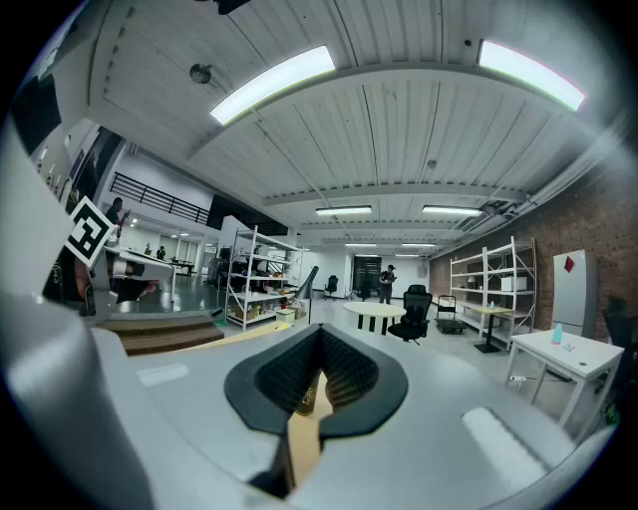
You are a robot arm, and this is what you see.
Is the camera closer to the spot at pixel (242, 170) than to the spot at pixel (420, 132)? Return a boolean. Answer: false
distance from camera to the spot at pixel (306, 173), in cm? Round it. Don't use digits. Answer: two hundred thirty-one centimetres
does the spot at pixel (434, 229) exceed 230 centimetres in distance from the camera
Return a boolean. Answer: true
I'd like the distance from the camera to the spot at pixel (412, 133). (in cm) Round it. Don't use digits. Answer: one hundred twenty-seven centimetres
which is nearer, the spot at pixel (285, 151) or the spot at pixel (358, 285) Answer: the spot at pixel (285, 151)
